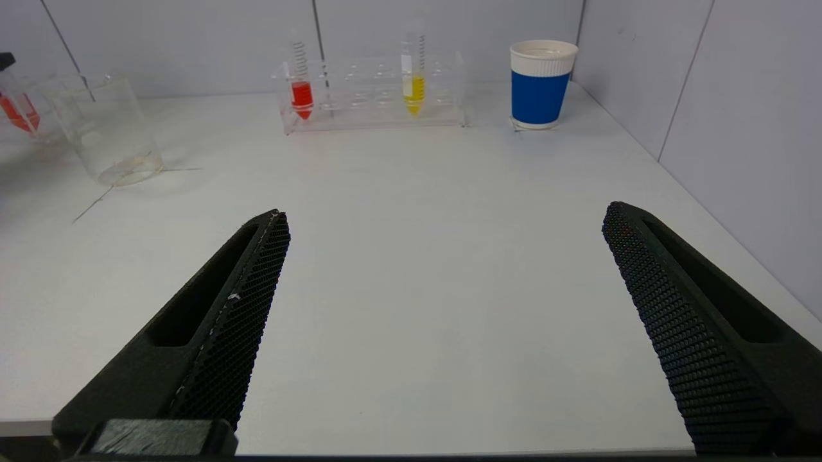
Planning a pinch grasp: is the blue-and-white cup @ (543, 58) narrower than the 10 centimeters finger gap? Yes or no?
yes
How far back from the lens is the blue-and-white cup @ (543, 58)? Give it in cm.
around 46 centimeters
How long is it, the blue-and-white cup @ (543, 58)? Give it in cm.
around 11 centimeters
